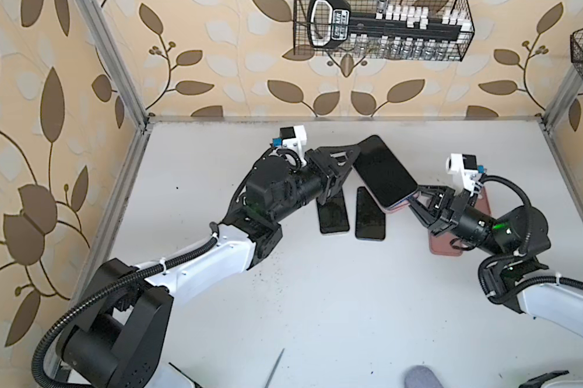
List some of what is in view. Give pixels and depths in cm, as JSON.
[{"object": "black socket set rail", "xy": [332, 19], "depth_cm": 84.2}]
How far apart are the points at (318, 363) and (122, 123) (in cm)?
82.3
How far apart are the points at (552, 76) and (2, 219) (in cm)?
128.2
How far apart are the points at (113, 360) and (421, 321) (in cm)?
61.2
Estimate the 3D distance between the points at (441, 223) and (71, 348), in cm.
51.8
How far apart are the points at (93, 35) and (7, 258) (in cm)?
54.4
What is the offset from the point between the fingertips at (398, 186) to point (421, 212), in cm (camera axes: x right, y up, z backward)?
3.3, -4.0, 2.9
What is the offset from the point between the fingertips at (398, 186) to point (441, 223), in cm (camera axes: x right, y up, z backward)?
5.9, -5.5, 5.1
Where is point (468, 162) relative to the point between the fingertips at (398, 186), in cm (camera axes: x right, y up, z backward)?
12.1, 4.2, -0.7
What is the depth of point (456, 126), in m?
1.241
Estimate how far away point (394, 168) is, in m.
0.736
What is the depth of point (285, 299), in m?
0.904
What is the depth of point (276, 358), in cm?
82.3
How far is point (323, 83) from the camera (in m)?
1.167
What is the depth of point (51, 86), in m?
0.869
